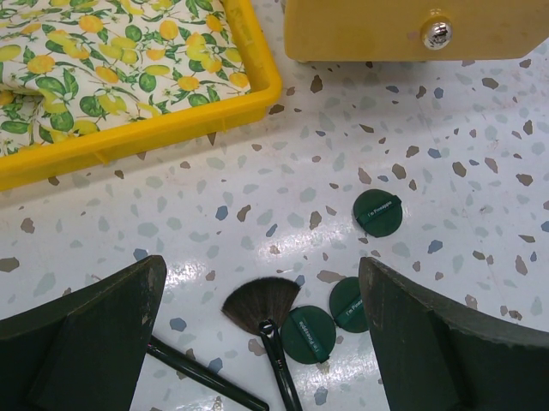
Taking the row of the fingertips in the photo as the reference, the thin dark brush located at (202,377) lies below it.
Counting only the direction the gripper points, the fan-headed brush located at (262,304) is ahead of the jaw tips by 6 cm.
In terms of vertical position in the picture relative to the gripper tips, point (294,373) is further down.
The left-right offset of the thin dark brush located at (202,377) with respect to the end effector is 6 cm to the left.
